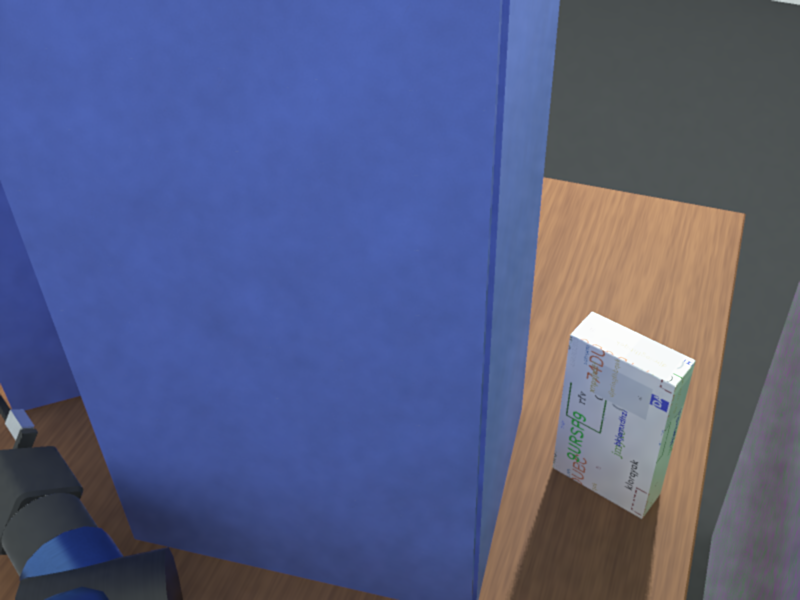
is the spot at pixel <726, 551> behind the box at <620, 412> depth-wise
Yes or no? -> yes
From where this photo was taken, how far away is the spot at pixel <297, 555> in millimetres? -> roughly 806 mm
How far off is the spot at pixel <310, 504> from whoever took this picture in millimetres? -> roughly 748 mm
Is the spot at pixel <561, 380> or the spot at pixel <607, 421> the nearer one? -> the spot at pixel <607, 421>
the camera and the spot at pixel <747, 260> less than 3700 mm apart? Yes or no? -> yes
Less than 1100 mm between the lens and the spot at pixel <376, 459>? Yes or no? -> yes
